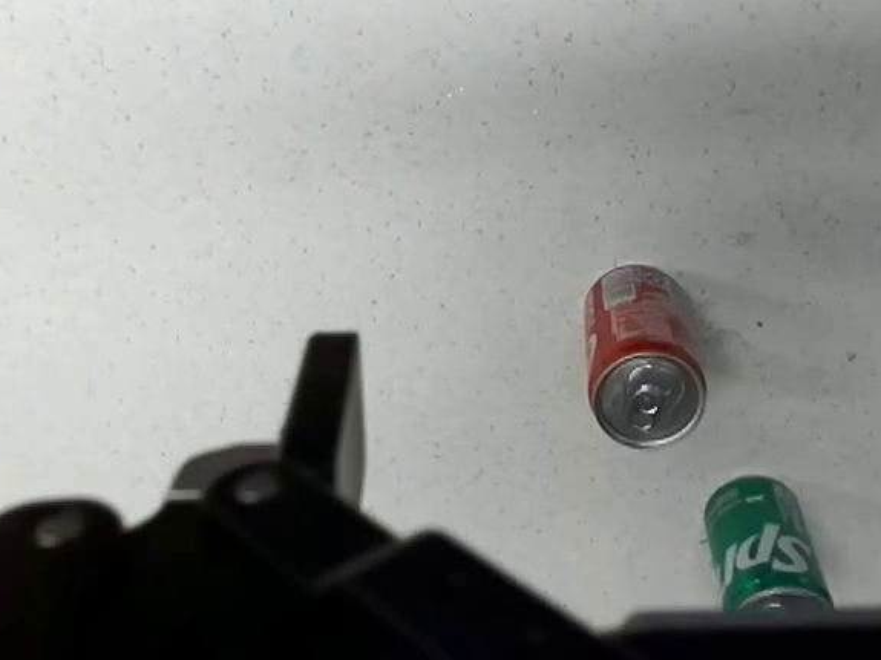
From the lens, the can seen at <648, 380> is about 53.9 cm away.
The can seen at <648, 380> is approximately 5.1 cm in width.
